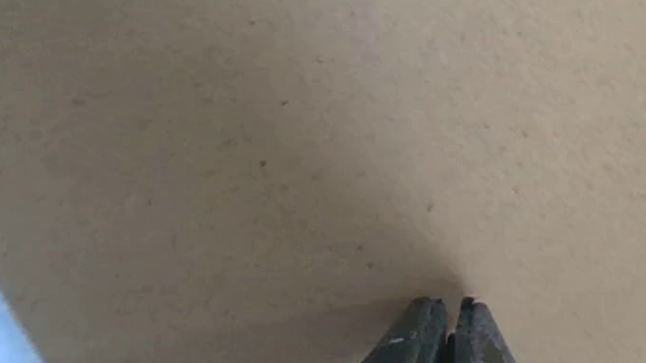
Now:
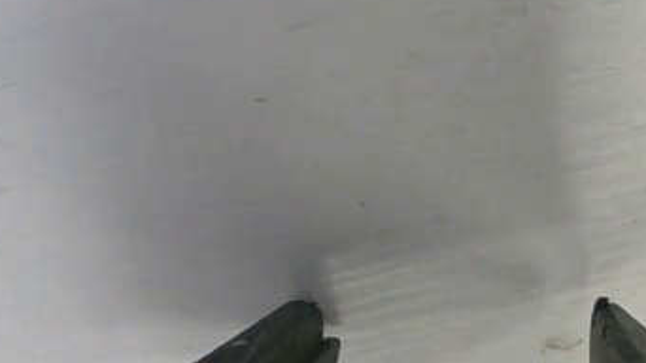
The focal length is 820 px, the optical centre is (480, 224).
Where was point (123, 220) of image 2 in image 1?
out of view
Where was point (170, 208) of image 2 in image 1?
out of view
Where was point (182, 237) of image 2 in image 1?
out of view
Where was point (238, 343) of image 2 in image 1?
on the gripper
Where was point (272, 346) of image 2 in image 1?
on the gripper
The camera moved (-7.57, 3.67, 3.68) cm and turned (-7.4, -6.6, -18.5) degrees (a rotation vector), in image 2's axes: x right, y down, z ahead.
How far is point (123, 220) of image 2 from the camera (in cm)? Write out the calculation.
Match in image 1: out of view, so can't triangulate
Estimated depth ≈ 12.4 cm
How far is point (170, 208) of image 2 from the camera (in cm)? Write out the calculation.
Match in image 1: out of view, so can't triangulate
Estimated depth ≈ 12.4 cm
